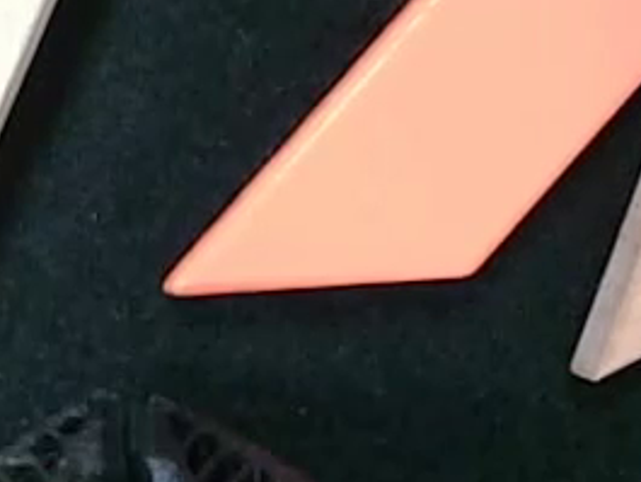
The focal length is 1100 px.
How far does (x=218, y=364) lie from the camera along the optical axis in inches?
5.22

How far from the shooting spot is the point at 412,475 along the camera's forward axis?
0.14 meters

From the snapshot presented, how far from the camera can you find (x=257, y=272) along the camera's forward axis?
128mm

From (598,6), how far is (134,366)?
6.9cm

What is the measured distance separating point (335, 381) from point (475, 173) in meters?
0.03

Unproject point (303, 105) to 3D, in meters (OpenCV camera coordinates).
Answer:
(-0.002, -0.016, 0.133)

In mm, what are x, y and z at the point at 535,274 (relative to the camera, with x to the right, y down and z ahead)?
(26, 4, 139)

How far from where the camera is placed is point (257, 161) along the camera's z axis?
13.2 centimetres

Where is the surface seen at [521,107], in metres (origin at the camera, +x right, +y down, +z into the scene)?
(0.023, -0.015, 0.132)

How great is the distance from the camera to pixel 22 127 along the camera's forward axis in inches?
5.00

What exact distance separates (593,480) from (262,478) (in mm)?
49

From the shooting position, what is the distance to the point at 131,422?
13.1 centimetres

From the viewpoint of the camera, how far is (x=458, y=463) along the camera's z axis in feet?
0.46

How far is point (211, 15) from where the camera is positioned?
0.427 ft

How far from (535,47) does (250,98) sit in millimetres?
34

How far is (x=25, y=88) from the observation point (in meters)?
0.13
